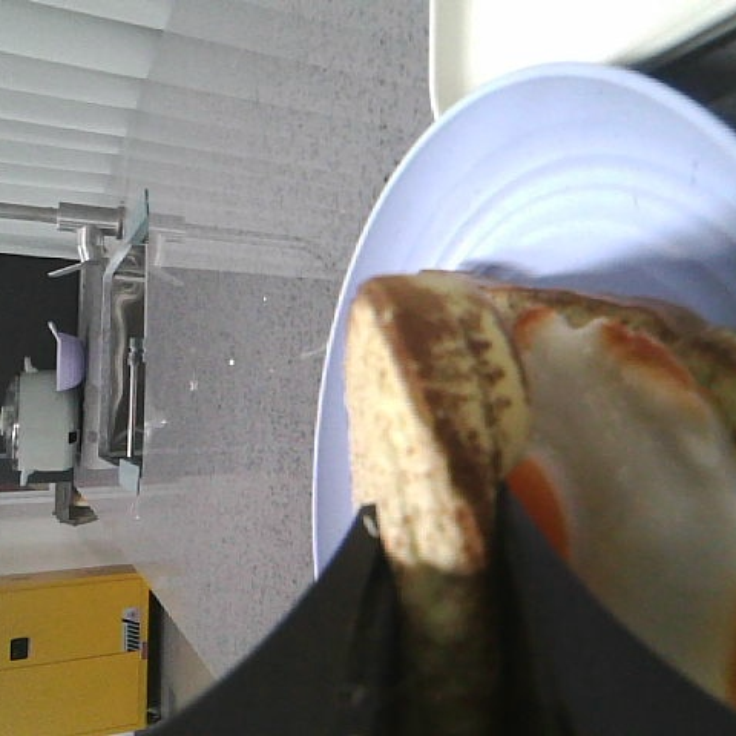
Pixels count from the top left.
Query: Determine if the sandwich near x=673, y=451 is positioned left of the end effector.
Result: Nope
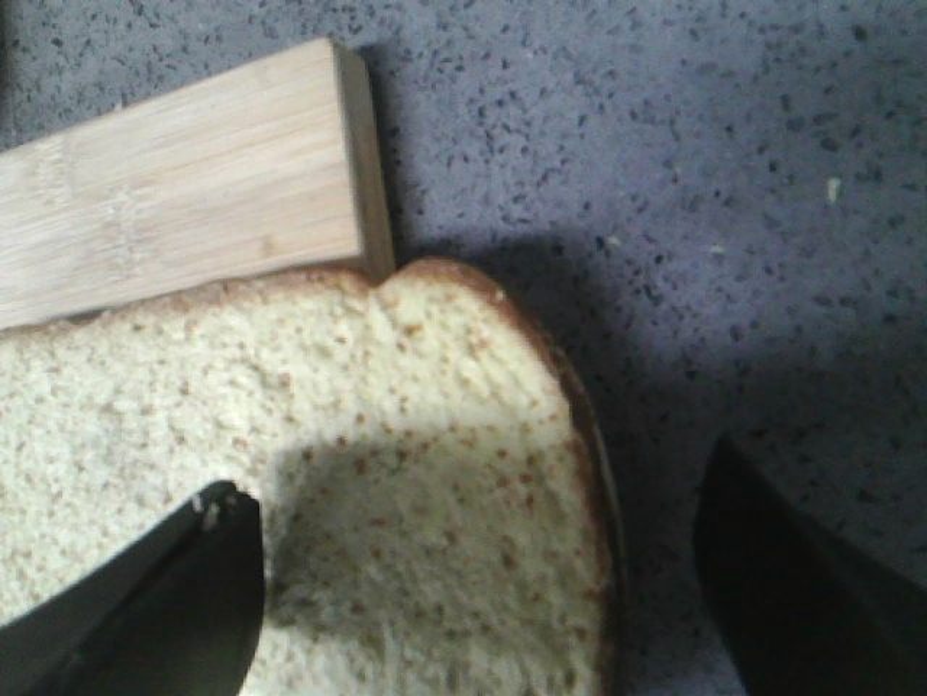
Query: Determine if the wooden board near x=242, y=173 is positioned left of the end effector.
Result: Yep
